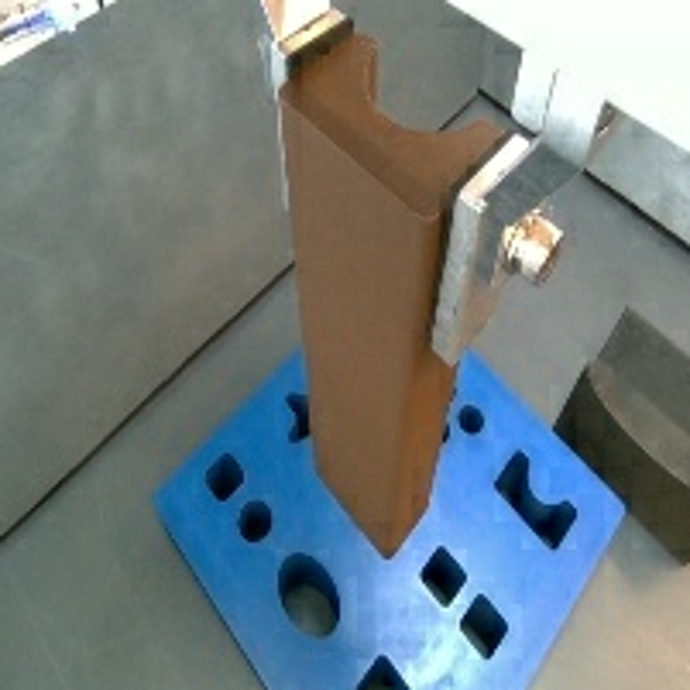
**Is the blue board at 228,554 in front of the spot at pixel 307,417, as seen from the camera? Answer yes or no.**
Yes.

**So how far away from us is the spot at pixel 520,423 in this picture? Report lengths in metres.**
0.384 m.

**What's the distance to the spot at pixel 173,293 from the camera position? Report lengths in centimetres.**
44.1 cm.

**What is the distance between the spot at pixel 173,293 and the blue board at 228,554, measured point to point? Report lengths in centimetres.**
18.0 cm.

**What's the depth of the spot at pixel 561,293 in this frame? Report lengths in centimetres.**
50.5 cm.

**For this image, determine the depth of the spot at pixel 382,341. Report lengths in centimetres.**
14.4 cm.

